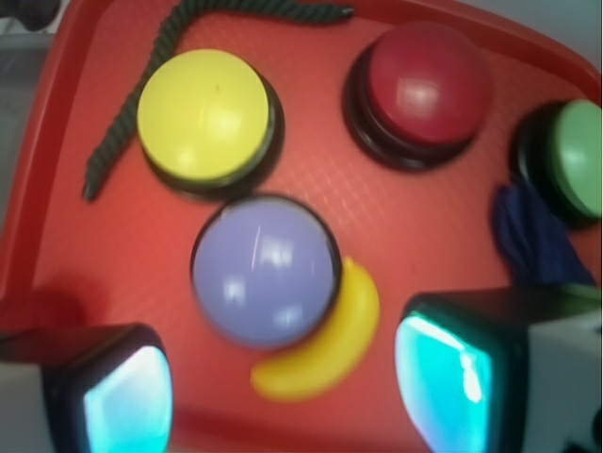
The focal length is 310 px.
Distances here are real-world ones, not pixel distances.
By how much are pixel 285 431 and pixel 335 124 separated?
19.3cm

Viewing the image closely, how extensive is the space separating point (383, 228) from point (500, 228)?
0.072 m

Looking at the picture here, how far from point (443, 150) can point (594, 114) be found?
10.0 cm

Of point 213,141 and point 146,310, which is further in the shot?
point 146,310

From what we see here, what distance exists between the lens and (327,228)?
174 millimetres

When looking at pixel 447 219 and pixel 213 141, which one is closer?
pixel 213 141

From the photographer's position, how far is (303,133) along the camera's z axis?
0.194 m

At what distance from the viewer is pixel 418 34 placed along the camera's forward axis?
0.163 metres

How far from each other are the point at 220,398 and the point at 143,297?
0.256ft

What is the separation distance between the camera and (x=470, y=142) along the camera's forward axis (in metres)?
0.174

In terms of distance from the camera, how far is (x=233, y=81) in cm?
16.0

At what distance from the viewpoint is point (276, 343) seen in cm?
15.9

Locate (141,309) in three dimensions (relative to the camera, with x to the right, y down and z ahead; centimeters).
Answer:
(-8.9, 4.8, 18.9)

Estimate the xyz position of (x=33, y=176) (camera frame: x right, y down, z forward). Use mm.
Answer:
(-157, -34, 182)

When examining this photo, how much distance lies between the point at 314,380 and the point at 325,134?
14.3cm

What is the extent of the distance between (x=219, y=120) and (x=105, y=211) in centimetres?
9.7

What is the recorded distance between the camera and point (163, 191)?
193 mm

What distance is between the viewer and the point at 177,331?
0.618ft

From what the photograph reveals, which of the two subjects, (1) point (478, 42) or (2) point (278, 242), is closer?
(2) point (278, 242)

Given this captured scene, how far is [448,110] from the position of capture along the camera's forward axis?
15.9 centimetres

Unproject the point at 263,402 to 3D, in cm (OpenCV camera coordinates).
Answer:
(-1.4, 10.4, 18.6)
